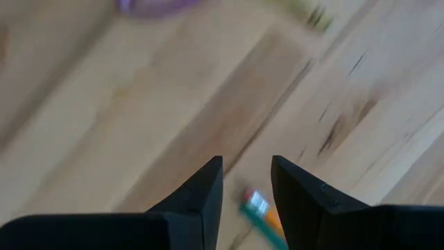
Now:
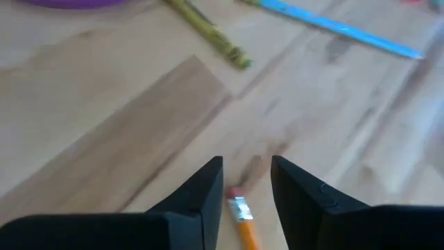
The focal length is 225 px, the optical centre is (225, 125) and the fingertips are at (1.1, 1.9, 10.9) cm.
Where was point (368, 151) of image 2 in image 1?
out of view
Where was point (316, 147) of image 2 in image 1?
[411, 100]
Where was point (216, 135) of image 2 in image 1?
[300, 101]
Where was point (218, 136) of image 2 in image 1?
[303, 102]
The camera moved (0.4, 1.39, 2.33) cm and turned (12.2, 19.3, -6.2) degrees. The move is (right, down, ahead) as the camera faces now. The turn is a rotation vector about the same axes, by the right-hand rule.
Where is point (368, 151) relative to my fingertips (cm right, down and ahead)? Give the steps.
In image 1: out of view, so can't triangulate
Depth by eye ≈ 17.3 cm
Right of the camera = (x - centre x) × depth / focal length = (368 - 225) × 17.3 / 225 = 11.0 cm
Down from the camera = (y - centre y) × depth / focal length = (151 - 125) × 17.3 / 225 = 2.0 cm
Offset = (right, down, depth) - fingertips = (11.0, 2.0, 17.3) - (1.1, 1.9, 10.9) = (9.9, 0.1, 6.4) cm
Between the fingers? no
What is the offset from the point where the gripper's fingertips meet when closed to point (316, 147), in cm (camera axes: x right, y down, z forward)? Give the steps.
In image 1: (411, 100)
Lens distortion: small
Without the rotation = (411, 100) rotated by (-12.2, -19.3, 6.2) degrees = (308, 162)
Disparity in y = 162 - 147 = 15 px
Pixels from centre = 162 - 125 = 37 px
Depth = (focal length × move down - pixels from centre × move ahead) / disparity = (225 × 1.39 - 37 × 2.33) / 15 = (312.75 - 86.21) / 15 = 226.54 / 15 = 15.1 cm
Right of the camera = (x - centre x) × depth / focal length = (316 - 225) × 15.1 / 225 = 6.1 cm
Down from the camera = (y - centre y) × depth / focal length = (147 - 125) × 15.1 / 225 = 1.5 cm
Offset = (right, down, depth) - fingertips = (6.1, 1.5, 15.1) - (1.1, 1.9, 10.9) = (5.0, -0.4, 4.2) cm
Between the fingers? no
